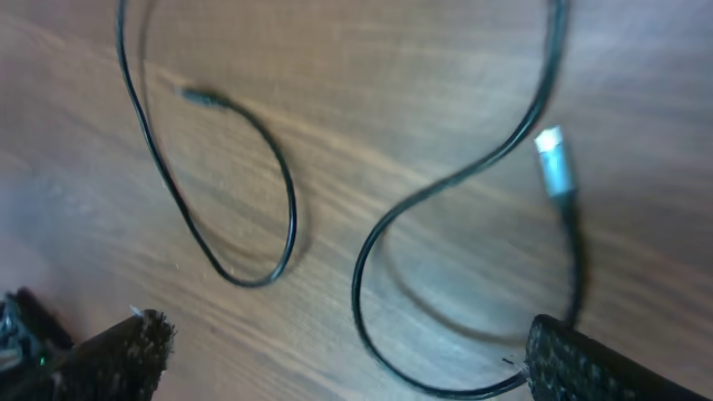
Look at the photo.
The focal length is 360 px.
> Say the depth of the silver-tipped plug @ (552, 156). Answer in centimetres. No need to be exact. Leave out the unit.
16
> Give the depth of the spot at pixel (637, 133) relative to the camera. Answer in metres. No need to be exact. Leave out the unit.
0.15
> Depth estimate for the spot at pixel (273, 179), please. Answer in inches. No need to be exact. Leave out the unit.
10
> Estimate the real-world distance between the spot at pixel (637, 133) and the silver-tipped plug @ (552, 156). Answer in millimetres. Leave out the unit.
32
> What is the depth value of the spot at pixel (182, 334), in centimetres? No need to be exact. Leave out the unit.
34
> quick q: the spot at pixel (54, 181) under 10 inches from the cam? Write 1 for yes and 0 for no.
0
